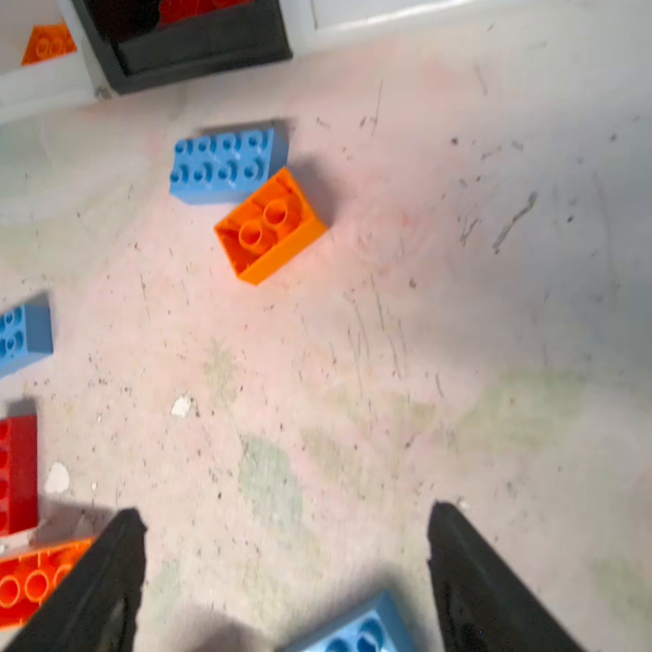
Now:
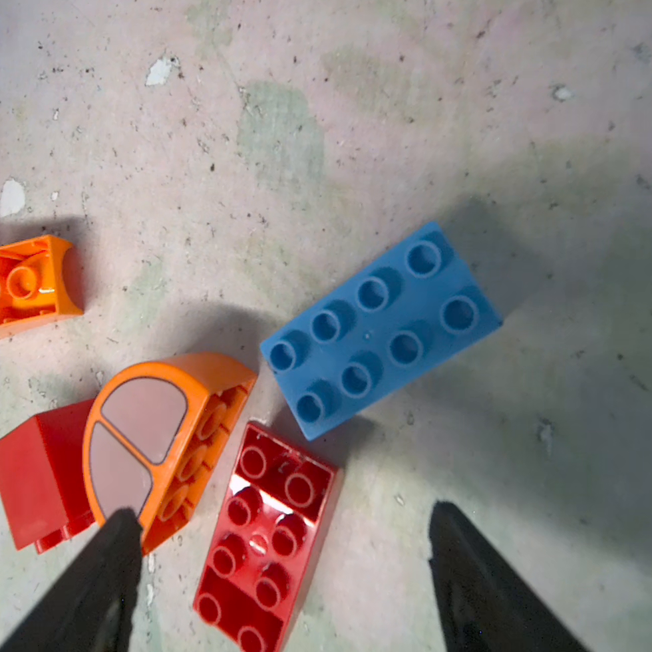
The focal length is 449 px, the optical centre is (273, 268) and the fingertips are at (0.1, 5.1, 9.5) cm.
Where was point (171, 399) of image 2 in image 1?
out of view
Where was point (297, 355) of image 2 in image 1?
out of view
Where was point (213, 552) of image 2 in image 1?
out of view
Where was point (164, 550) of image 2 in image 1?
out of view
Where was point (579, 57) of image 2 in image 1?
[473, 480]
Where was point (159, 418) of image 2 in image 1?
out of view
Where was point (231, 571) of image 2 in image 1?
out of view
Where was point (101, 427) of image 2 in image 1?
out of view
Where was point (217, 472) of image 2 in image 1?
out of view
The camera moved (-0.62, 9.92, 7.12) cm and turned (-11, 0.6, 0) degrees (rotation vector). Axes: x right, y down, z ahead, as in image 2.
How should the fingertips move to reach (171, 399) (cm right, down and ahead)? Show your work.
In image 1: out of view, so can't triangulate
Depth ≈ 14.1 cm
Right of the camera ≈ -3.2 cm
Down from the camera ≈ 3.8 cm
From the fingertips = (right, down, depth) - fingertips = (-3.2, 3.8, 14.1) - (0.1, 5.1, 9.5) = (-3.3, -1.3, 4.6) cm
Would closing now pinch that exact spot? no
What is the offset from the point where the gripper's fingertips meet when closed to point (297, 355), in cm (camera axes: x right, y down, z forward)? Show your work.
In image 1: out of view, so can't triangulate
Depth ≈ 13.2 cm
Right of the camera ≈ 0.7 cm
Down from the camera ≈ 2.4 cm
From the fingertips = (right, down, depth) - fingertips = (0.7, 2.4, 13.2) - (0.1, 5.1, 9.5) = (0.6, -2.7, 3.7) cm
Would closing now pinch that exact spot? no
